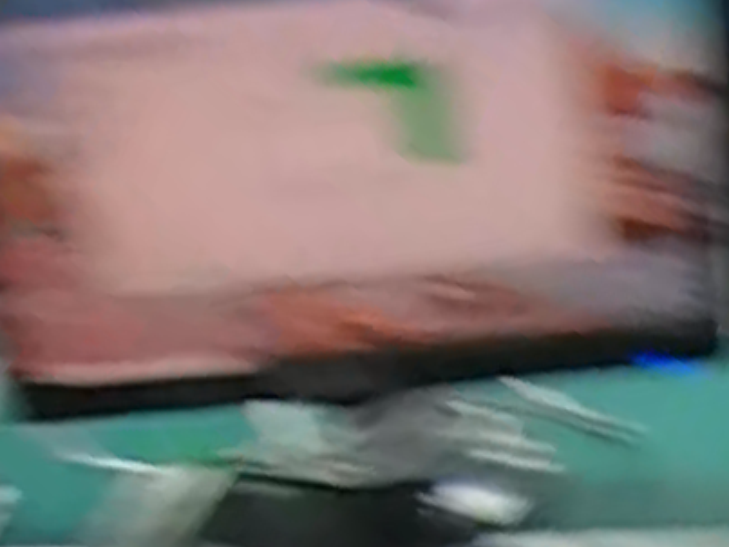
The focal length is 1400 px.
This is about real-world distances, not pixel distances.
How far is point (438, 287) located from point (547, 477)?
17.0 centimetres

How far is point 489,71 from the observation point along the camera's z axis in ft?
2.42

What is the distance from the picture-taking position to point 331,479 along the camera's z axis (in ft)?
2.82

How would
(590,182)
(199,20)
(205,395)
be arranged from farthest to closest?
(205,395) → (590,182) → (199,20)

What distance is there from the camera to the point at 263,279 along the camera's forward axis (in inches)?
32.61

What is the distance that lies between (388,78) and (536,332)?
7.14 inches

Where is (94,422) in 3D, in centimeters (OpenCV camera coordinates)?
(-16.2, 9.0, 86.0)

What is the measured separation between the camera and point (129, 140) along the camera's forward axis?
0.77 meters

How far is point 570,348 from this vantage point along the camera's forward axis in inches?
32.54

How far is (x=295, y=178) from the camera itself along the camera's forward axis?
0.78 metres

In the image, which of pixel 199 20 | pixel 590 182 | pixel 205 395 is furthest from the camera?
pixel 205 395

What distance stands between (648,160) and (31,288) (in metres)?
0.36

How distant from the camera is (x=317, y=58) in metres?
0.71

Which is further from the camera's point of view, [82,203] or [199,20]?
[82,203]

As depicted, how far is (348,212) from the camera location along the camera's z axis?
0.80m

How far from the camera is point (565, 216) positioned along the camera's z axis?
78.0cm

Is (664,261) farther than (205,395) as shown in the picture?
No

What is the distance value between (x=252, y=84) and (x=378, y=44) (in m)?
0.07

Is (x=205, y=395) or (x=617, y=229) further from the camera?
(x=205, y=395)

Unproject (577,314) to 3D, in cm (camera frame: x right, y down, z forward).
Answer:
(12.4, 2.4, 80.5)

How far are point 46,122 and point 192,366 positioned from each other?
0.18 m

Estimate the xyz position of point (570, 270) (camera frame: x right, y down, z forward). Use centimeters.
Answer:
(11.8, -0.2, 79.5)

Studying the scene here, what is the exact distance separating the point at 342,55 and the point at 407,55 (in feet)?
0.12
